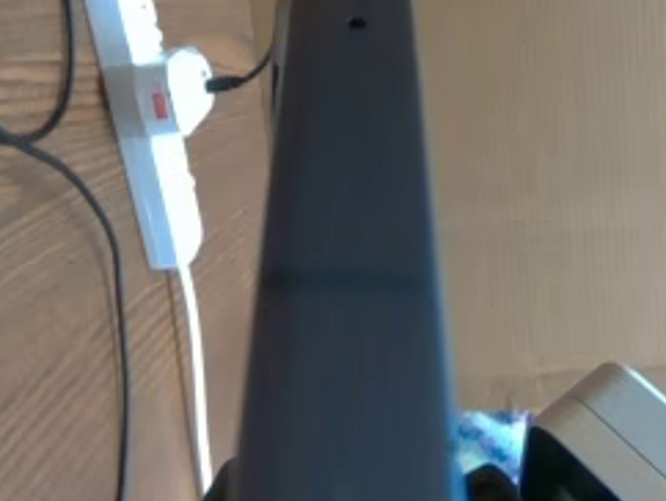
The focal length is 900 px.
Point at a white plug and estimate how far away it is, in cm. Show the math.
Location: (160, 100)
Opposite edges: (117, 126), (211, 103)
Apparent size = √((211 - 117)² + (126 - 103)²) = 97 px
Actual size ≈ 6.3 cm
Distance = focal length · actual size / apparent size = 900 · 6.3 / 97 = 58.5 cm
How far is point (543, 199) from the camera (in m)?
0.946
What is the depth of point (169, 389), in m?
0.646
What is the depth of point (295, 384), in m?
0.067
